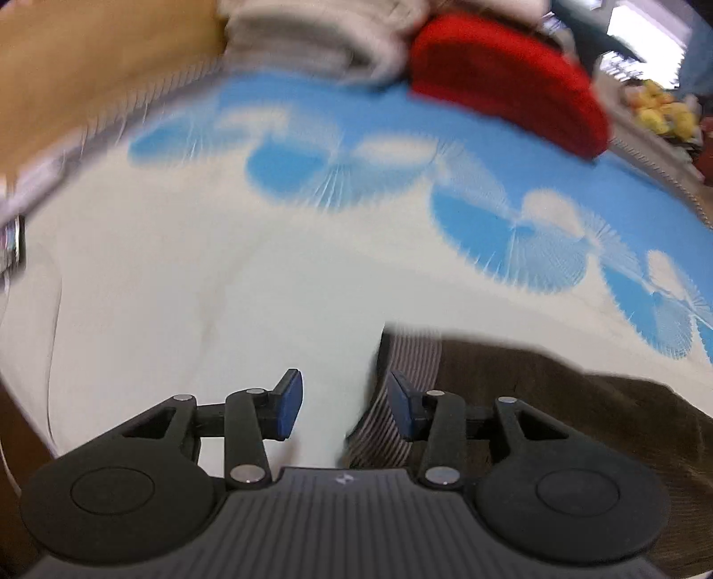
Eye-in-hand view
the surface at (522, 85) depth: 585 mm
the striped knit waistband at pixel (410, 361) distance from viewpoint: 217 mm
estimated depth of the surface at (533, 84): 567 mm
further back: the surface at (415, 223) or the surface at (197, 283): The surface at (415, 223)
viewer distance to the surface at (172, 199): 382 mm
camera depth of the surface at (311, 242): 355 mm
